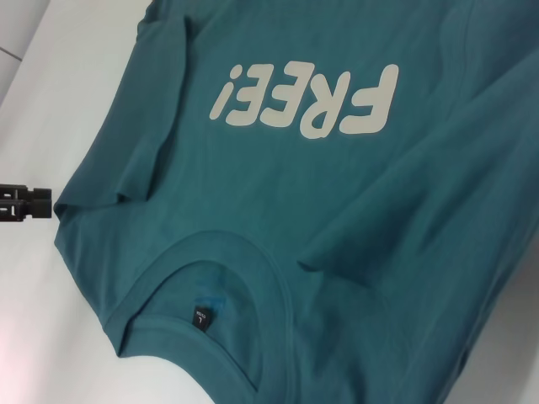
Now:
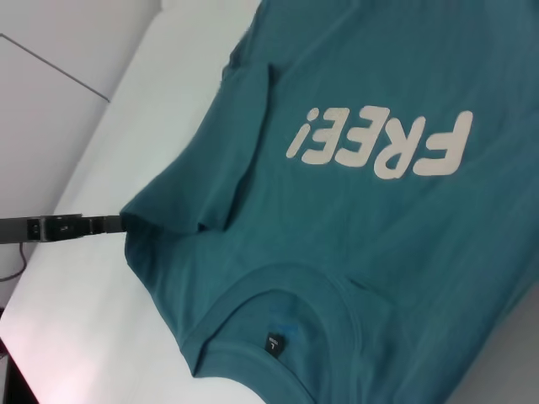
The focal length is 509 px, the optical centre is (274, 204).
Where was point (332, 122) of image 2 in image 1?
[256, 80]
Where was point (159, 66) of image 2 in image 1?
[70, 22]
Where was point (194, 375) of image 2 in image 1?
[119, 355]
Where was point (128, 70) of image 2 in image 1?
[37, 27]
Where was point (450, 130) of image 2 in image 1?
[376, 85]
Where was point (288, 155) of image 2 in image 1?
[211, 116]
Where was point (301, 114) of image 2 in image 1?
[224, 72]
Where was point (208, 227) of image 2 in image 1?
[129, 197]
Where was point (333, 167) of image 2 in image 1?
[258, 127]
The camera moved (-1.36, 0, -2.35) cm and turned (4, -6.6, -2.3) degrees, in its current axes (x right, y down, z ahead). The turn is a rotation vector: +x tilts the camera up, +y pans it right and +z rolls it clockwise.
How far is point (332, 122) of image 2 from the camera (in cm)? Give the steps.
Same point in image 1: (256, 80)
Lens distortion: small
With the camera's turn undone = (256, 80) rotated by (-4, 6.6, 2.3) degrees = (319, 117)
Parallax in x = 319 − 332 = -13 px
Pixels from centre = 319 − 274 = 45 px
Depth = (focal length × move right − pixels from centre × move ahead) ÷ parallax = (509 × (-1.36) − 45 × (-2.35)) ÷ (-13) = (-692.24 − (-105.75)) ÷ (-13) = -586.49 ÷ (-13) = 45.1 cm
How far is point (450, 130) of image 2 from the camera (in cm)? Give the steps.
Same point in image 1: (376, 85)
Lens distortion: small
With the camera's turn undone = (376, 85) rotated by (-4, 6.6, 2.3) degrees = (441, 124)
Parallax in x = 441 − 450 = -9 px, too small to triangulate
Depth ≈ 35.5 cm
